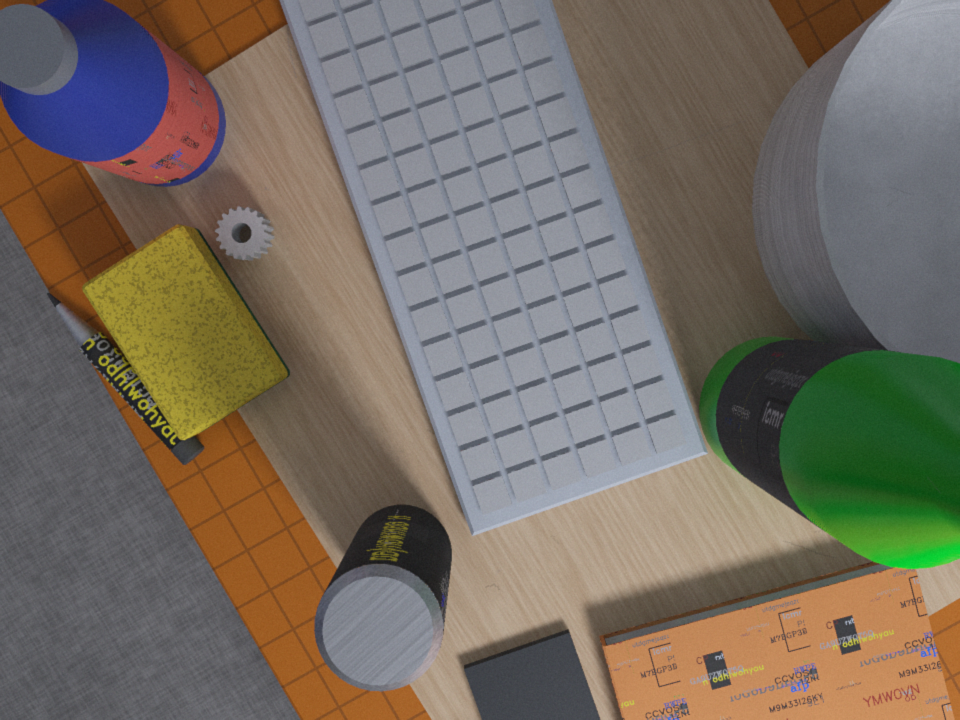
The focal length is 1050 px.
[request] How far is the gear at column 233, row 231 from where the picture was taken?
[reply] 538 millimetres
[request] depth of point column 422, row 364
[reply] 541 millimetres
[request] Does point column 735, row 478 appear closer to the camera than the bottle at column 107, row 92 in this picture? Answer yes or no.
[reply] no
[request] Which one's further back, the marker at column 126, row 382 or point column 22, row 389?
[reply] point column 22, row 389
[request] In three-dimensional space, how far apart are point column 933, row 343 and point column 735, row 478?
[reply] 124 millimetres
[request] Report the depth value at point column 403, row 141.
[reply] 531 millimetres
